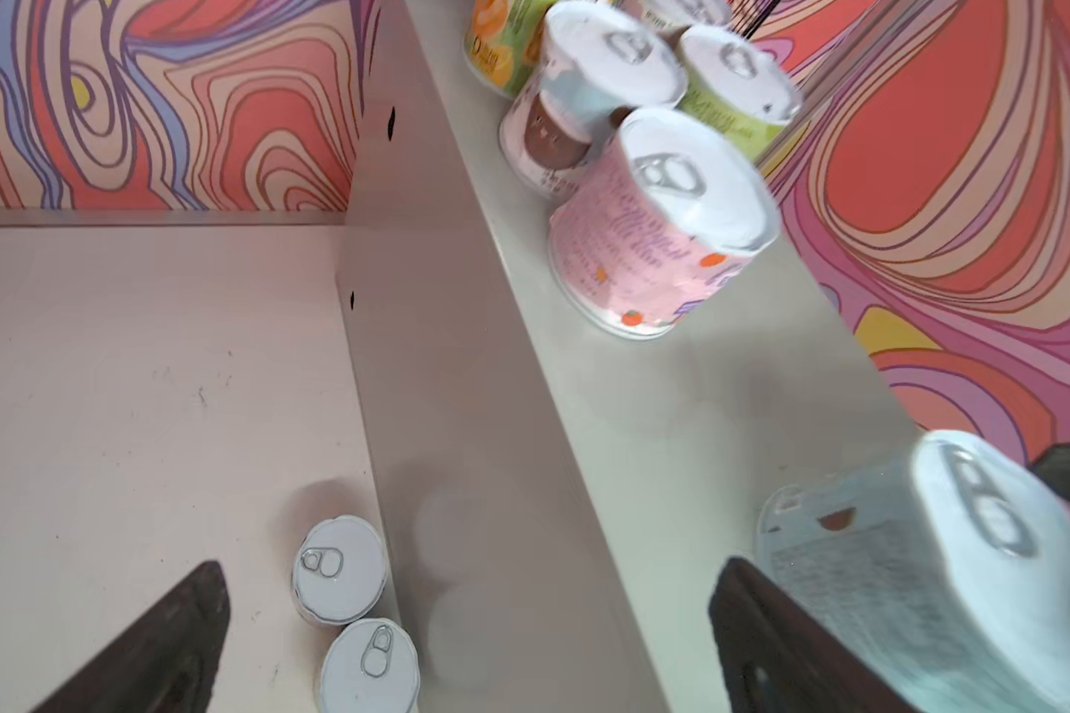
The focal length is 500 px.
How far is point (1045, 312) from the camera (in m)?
0.562
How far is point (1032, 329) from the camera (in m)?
0.572
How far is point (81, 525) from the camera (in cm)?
41.3
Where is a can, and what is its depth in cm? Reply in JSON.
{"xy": [668, 220], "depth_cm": 18.2}
